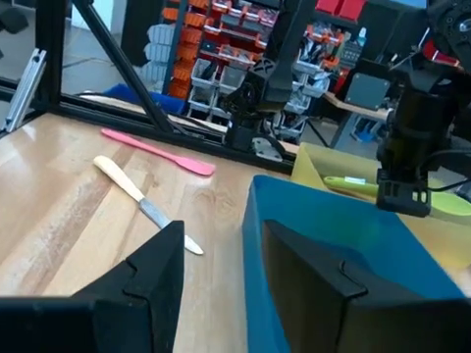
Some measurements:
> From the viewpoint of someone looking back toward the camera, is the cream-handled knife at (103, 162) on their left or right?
right
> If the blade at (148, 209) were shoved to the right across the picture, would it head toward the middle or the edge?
the middle
